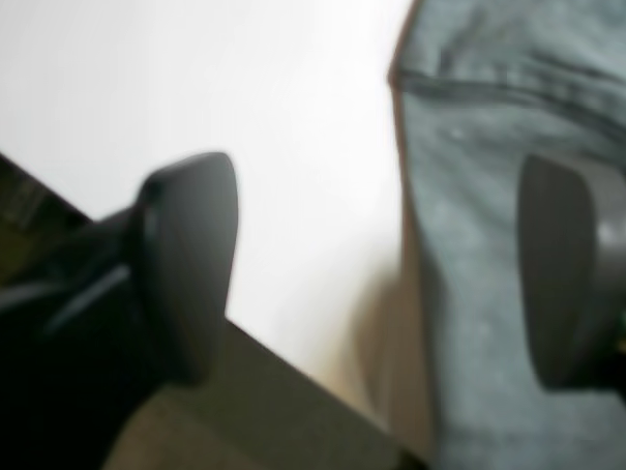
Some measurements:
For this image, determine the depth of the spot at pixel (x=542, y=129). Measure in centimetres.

15.5 cm

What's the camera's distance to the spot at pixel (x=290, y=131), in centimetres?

16.8 cm

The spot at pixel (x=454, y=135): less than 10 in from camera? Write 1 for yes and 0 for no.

1

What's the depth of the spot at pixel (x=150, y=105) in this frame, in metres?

0.175 m

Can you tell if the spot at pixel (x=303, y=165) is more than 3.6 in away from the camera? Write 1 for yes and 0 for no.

1

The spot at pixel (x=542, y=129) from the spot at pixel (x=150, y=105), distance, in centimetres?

11.6 cm

